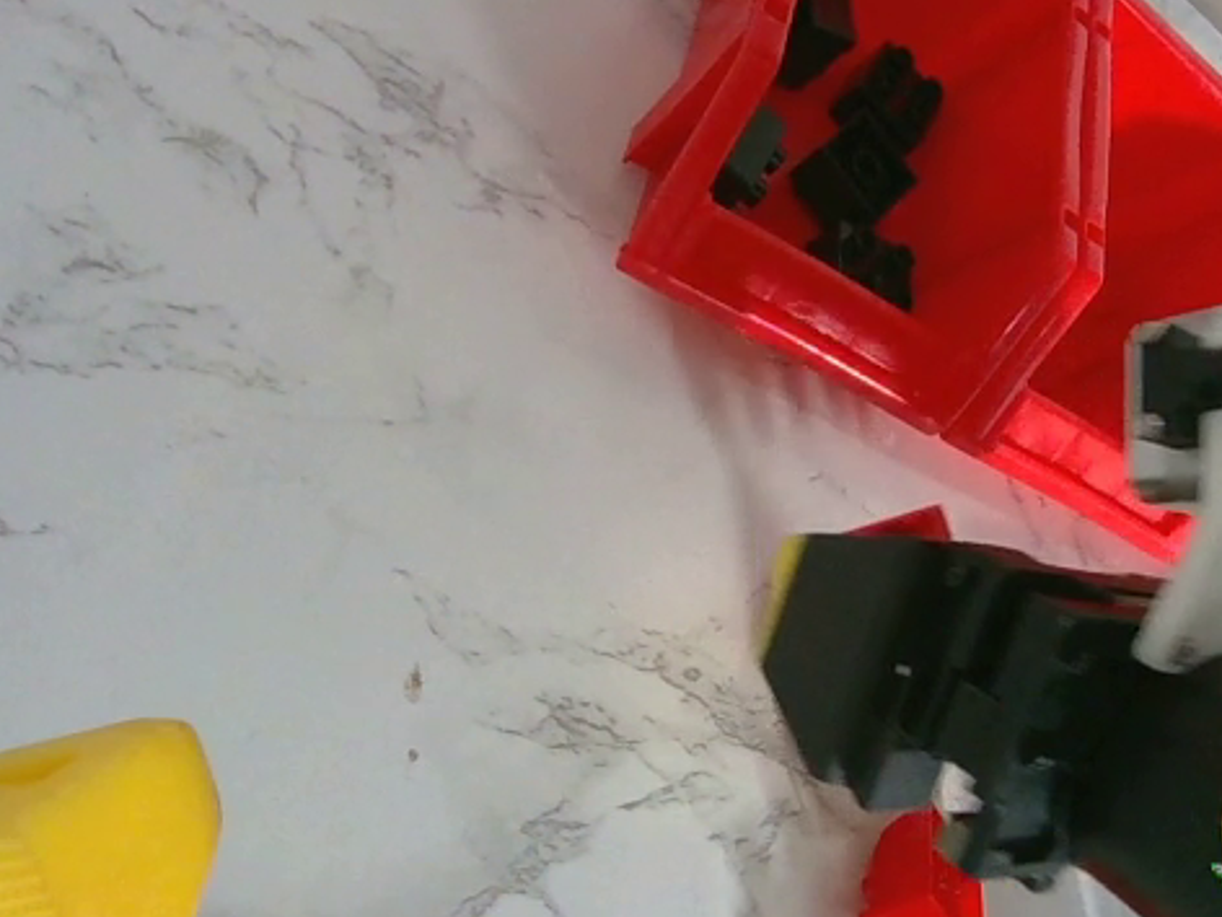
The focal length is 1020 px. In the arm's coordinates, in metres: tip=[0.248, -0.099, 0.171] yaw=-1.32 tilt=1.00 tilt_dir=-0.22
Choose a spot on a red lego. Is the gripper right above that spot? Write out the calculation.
Red lego: at (925, 907)
Going straight down, the gripper lands at: (304, 792)
Offset right in the image ≈ 0.153 m
Offset up in the image ≈ -0.027 m
Image right, in the arm's axes = (cos(yaw), sin(yaw)) = (cos(-1.32), sin(-1.32)) = (0.248, -0.969)
Image up, in the arm's axes = (-sin(yaw), cos(yaw)) = (0.969, 0.248)
Move = offset right * image right + offset up * image up = 0.153 * (0.248, -0.969) + (-0.027) * (0.969, 0.248) = (0.012, -0.155) m
New position = tip + move = (0.248, -0.099) + (0.012, -0.155) = (0.260, -0.254) m
Length of the move = sqrt(0.012^2 + (-0.155)^2) = 0.155 m
Lined up (within 0.02 m)? 0.155 >= 0.02, so no
